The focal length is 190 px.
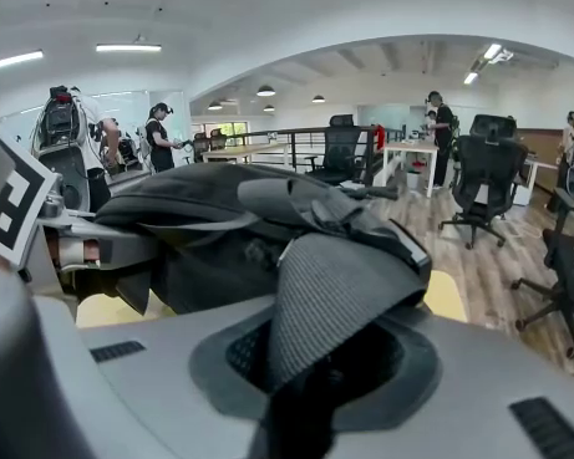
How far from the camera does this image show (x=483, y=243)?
1.20 m

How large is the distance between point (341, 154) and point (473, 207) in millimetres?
1640

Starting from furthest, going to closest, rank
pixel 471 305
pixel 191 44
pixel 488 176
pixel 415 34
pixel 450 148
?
1. pixel 191 44
2. pixel 450 148
3. pixel 415 34
4. pixel 488 176
5. pixel 471 305

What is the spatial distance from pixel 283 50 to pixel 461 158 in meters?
3.04

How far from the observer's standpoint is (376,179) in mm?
2763

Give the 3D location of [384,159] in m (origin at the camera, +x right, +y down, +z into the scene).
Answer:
(1.498, -1.069, 2.513)

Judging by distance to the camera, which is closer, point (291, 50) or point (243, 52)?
point (291, 50)

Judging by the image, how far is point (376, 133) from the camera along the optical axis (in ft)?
7.87

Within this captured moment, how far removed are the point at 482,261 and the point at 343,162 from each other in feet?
6.21

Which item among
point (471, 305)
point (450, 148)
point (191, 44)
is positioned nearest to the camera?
point (471, 305)

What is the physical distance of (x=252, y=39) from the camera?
2.42m

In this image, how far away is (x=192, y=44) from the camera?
325.7 cm

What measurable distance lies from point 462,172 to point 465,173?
26 mm

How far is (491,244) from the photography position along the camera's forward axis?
1.16m

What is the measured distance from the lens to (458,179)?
4.381 feet

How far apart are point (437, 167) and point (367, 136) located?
1.45m

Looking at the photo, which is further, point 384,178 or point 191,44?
point 191,44

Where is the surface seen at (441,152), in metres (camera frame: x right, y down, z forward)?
(2.445, -1.181, 2.187)

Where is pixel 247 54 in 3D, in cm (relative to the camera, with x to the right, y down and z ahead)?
(-90.7, -320.4, 262.7)

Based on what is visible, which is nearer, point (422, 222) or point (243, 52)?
point (422, 222)

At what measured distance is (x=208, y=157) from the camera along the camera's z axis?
270.9 cm

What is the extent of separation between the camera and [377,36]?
55.31 inches

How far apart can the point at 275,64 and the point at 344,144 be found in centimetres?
202.7
